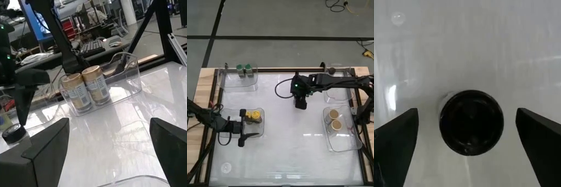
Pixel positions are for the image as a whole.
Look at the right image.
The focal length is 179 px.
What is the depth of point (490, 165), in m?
0.229
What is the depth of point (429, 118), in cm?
22.1
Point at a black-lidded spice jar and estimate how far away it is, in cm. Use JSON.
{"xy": [471, 121], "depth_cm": 12.3}
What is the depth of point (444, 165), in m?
0.222
